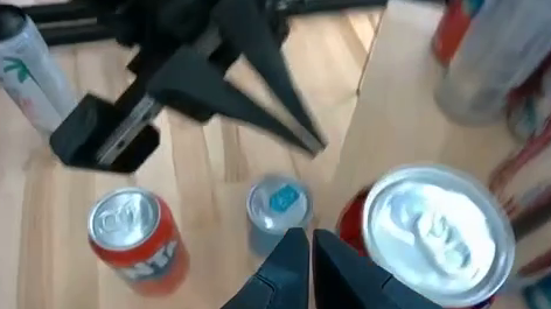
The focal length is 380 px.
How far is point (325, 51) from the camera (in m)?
0.57
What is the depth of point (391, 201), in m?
0.14
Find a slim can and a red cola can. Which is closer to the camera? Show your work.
Slim can: pixel (279, 197), depth ≈ 29.4 cm
Red cola can: pixel (422, 222), depth ≈ 13.9 cm
Comparison: 13.9 < 29.4
Answer: red cola can
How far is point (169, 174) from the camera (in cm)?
45.2
